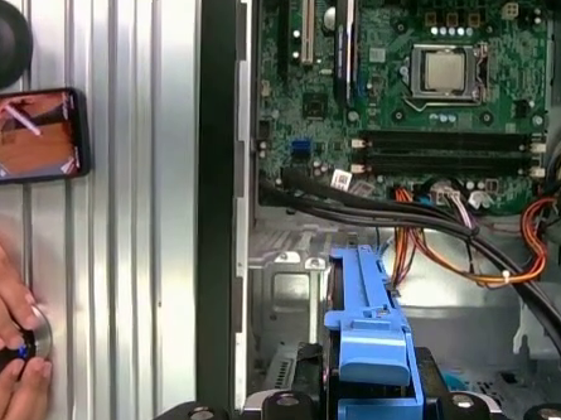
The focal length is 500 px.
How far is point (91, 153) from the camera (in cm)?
44.7
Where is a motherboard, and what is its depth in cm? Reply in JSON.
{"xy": [404, 47], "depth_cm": 42.2}
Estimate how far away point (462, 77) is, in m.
0.418
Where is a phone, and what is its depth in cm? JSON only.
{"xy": [25, 138], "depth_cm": 43.4}
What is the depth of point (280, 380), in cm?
38.8
